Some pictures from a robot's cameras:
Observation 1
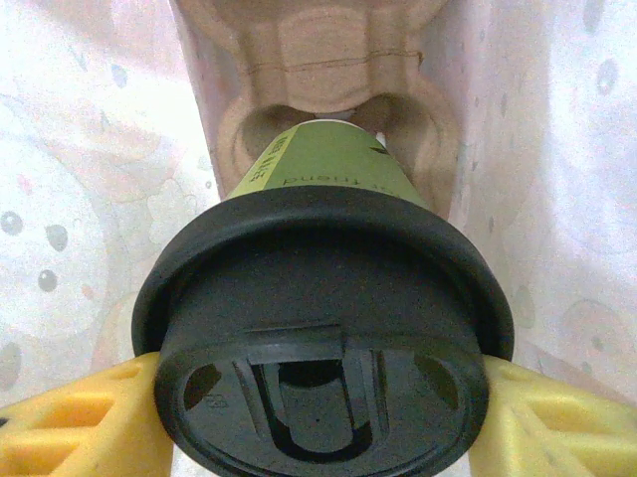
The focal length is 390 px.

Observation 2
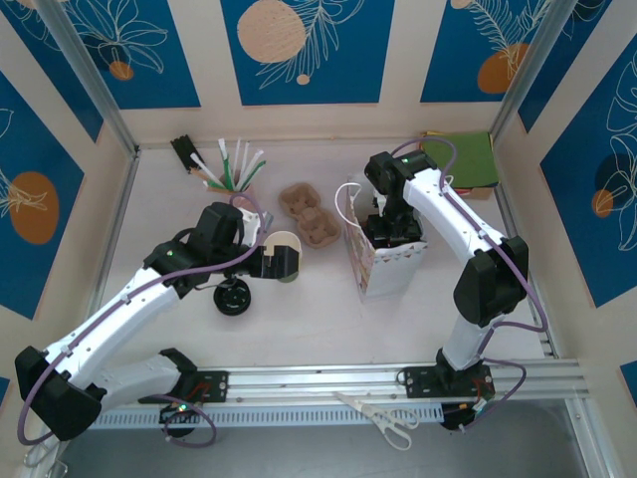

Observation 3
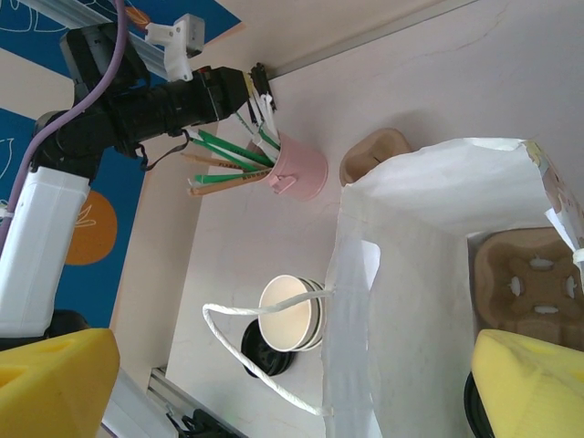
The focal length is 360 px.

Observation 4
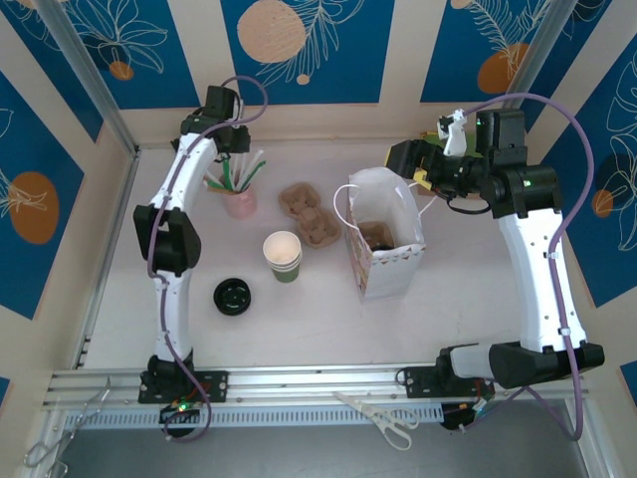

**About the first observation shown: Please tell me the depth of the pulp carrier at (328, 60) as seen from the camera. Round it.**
About 15 cm.

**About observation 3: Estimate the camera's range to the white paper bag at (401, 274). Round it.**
About 30 cm.

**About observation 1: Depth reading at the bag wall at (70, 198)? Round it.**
About 10 cm.

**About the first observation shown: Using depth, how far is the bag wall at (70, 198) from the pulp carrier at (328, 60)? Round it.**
About 11 cm.

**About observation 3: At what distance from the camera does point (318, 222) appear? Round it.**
About 61 cm.

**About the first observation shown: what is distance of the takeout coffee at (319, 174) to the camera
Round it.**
About 9 cm.

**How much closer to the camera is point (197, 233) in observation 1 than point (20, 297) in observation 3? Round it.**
29 cm.

